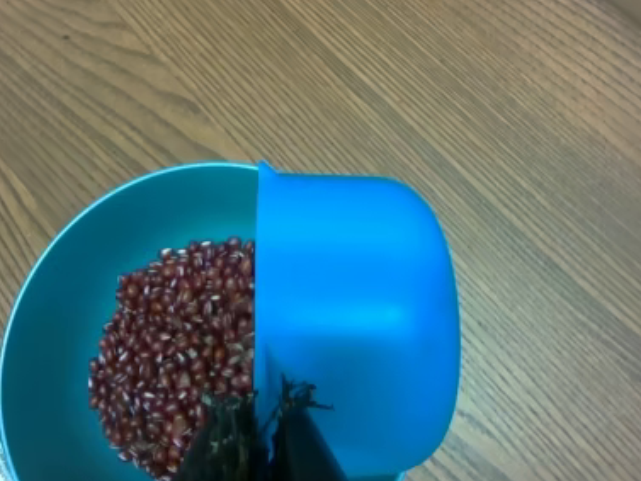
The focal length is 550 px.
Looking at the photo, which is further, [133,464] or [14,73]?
[14,73]

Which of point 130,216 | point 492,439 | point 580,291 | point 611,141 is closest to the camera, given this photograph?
point 130,216

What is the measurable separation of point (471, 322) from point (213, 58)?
0.760 feet

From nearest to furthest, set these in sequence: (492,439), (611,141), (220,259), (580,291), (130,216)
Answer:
(130,216) < (220,259) < (492,439) < (580,291) < (611,141)

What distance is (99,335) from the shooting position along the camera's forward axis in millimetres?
263

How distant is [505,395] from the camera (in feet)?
1.02

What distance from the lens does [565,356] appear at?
0.32 meters

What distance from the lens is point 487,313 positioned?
322mm

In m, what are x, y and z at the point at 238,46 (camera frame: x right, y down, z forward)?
(-0.055, -0.130, 0.362)

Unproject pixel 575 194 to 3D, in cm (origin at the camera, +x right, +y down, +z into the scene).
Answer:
(15.1, -2.8, 34.2)

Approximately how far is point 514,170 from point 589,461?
0.17 m

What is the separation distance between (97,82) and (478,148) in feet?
0.82

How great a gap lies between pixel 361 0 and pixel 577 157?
17.2cm

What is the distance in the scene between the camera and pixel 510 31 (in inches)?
14.53

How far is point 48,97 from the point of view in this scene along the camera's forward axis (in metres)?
0.35

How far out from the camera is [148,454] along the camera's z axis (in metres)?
0.25

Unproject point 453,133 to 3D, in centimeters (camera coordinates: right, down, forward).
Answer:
(8.2, -6.7, 35.0)

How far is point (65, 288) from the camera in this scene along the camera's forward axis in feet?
0.78

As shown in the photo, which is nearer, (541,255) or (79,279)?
(79,279)

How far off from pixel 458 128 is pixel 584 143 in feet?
0.25

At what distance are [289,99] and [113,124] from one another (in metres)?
0.12

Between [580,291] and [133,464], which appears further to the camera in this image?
[580,291]

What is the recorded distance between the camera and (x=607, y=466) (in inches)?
11.98
